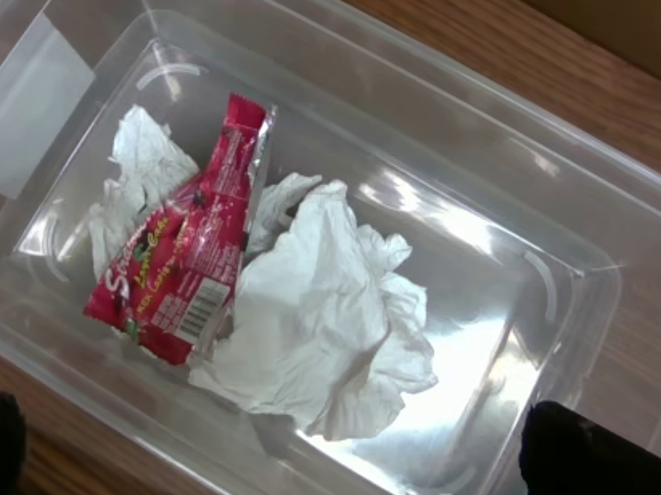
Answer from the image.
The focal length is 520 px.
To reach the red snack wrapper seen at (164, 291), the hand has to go left.
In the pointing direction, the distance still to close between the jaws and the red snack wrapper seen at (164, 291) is 154 mm.
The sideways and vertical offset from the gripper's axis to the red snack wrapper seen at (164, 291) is 55 mm left and 68 mm down.
